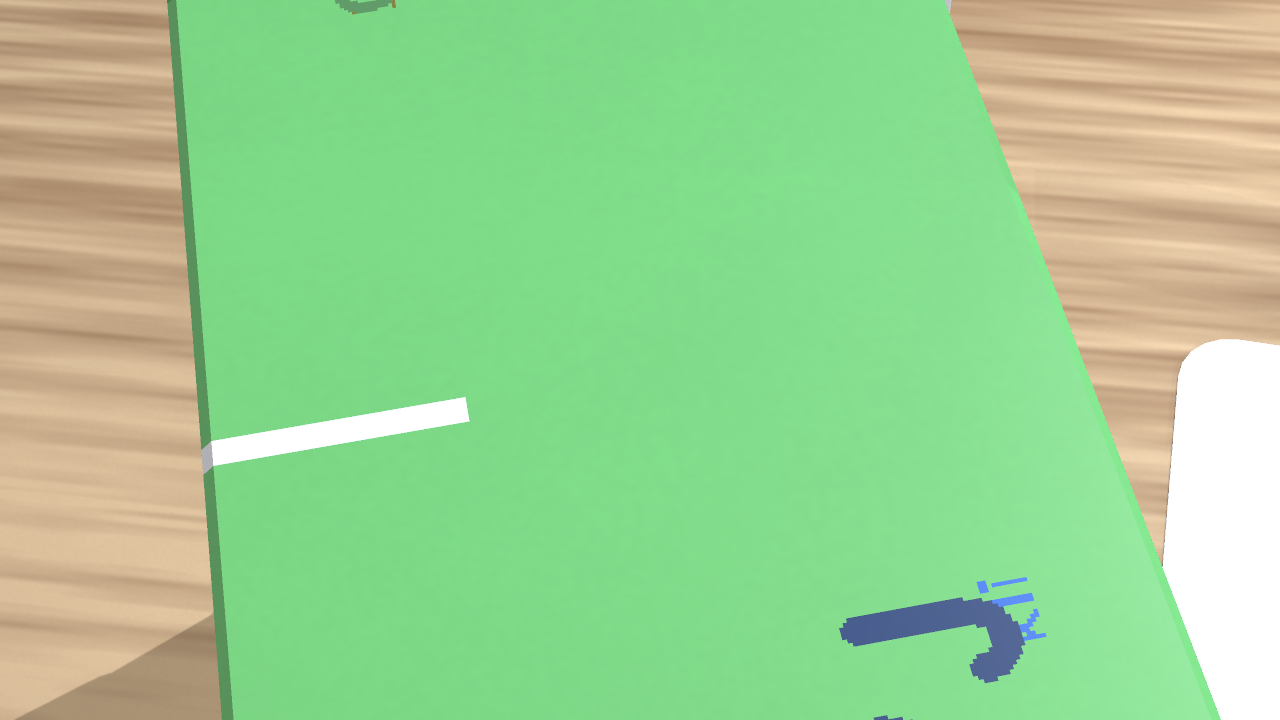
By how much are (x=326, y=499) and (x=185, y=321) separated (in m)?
0.366

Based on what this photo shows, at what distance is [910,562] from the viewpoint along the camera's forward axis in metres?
0.125

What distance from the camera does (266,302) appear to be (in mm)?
138

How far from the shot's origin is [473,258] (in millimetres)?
139

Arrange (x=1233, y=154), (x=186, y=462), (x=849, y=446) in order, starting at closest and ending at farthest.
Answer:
1. (x=849, y=446)
2. (x=186, y=462)
3. (x=1233, y=154)

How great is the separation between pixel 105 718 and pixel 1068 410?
1.091 ft

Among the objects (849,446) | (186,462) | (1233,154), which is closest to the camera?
(849,446)

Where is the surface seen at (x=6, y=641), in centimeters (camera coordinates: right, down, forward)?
(-13.3, 5.9, 43.7)

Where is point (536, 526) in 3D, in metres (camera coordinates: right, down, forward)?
(-0.006, 0.010, 0.127)

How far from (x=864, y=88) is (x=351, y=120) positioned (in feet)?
0.119

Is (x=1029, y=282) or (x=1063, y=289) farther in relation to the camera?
(x=1063, y=289)

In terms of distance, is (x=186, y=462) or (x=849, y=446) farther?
(x=186, y=462)

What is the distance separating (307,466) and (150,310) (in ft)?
1.210

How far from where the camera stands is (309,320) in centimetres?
13.7

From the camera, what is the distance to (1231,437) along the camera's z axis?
0.455 meters

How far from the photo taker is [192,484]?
458mm

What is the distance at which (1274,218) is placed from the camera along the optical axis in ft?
1.610

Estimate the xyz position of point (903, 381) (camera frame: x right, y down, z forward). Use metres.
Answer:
(0.017, 0.001, 0.132)

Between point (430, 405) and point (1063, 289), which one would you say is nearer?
point (430, 405)

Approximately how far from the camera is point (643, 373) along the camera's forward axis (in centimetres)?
13.3

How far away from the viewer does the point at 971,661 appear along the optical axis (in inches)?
4.76

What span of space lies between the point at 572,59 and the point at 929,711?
56 millimetres
